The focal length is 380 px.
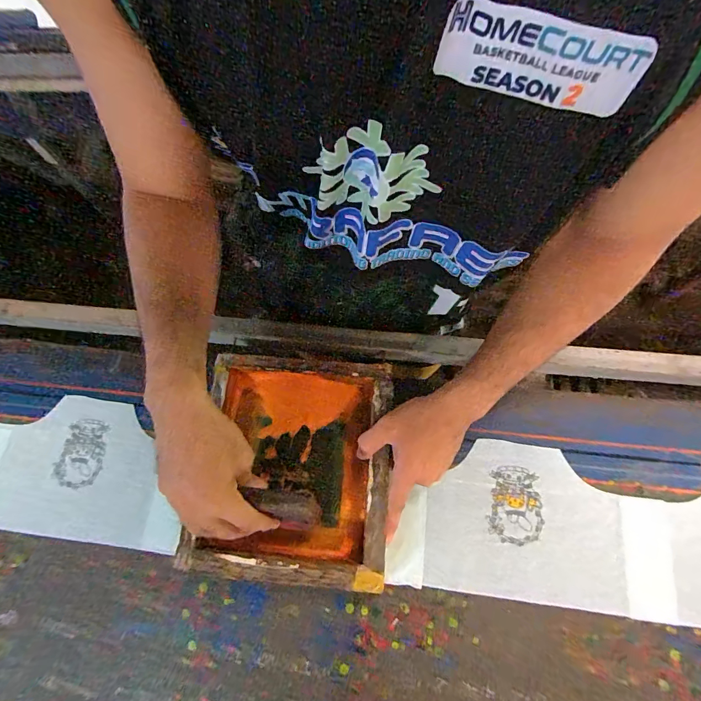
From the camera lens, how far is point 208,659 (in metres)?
0.413

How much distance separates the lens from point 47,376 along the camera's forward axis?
553 mm

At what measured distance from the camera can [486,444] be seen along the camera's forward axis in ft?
1.544

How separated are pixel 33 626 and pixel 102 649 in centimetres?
8.4

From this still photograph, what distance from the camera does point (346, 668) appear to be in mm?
406

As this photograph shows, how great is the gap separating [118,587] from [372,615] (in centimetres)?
29.4

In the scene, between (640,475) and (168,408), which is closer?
(168,408)

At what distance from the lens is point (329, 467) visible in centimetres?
46.6

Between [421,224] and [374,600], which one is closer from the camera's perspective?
[421,224]

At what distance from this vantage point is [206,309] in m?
0.402

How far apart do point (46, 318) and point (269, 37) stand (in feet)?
2.017

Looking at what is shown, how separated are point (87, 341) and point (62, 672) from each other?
421 mm

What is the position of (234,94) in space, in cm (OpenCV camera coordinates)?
(-7.9, -17.4, 25.9)

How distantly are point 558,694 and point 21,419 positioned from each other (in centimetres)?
71.1

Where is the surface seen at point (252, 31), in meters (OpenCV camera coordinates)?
(-0.062, -0.200, 0.240)

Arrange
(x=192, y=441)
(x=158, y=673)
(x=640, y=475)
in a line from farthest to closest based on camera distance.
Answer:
(x=640, y=475) → (x=158, y=673) → (x=192, y=441)

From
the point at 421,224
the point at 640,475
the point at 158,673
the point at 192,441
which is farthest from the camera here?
the point at 640,475

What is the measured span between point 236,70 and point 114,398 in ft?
1.441

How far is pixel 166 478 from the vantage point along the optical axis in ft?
1.131

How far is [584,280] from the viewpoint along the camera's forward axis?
14.44 inches

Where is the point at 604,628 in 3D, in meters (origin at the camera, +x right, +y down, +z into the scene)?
(0.275, 0.301, 0.411)

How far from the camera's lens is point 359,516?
44.3cm

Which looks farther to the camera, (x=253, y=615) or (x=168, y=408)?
(x=253, y=615)
